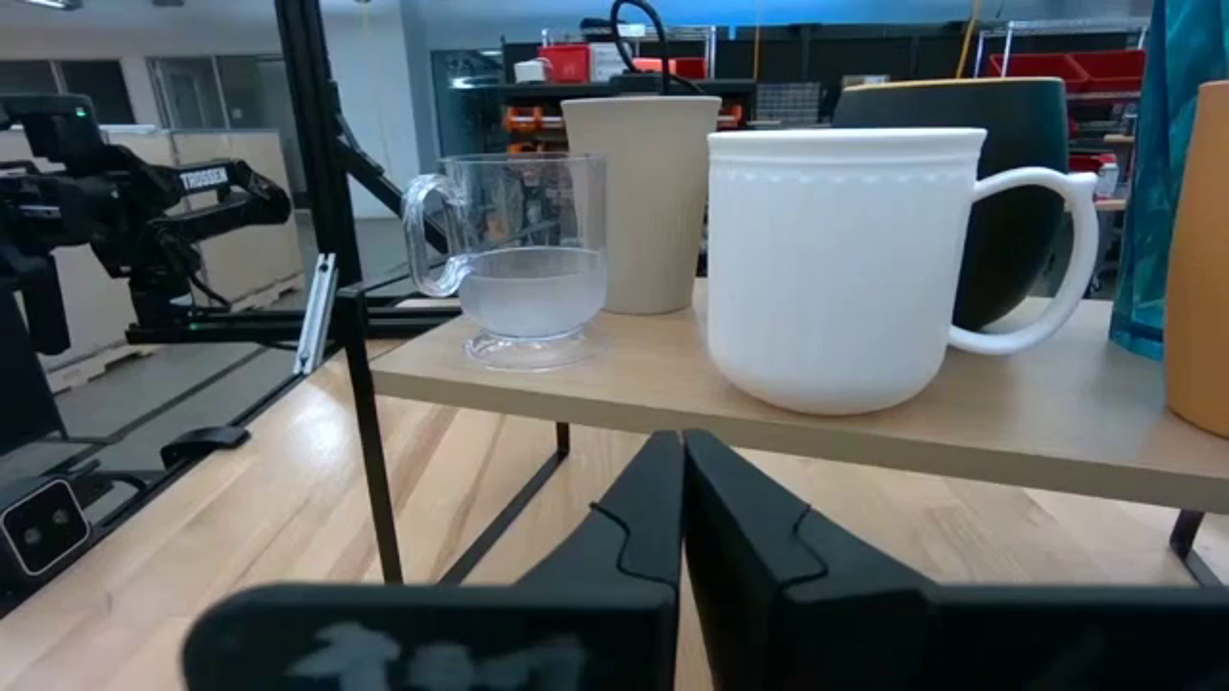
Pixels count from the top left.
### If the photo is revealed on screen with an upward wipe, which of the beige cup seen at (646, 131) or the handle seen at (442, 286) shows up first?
The handle.

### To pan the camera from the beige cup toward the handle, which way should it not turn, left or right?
Right.

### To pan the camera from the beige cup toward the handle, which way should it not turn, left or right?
Right.

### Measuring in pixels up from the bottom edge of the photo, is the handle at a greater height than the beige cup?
No.

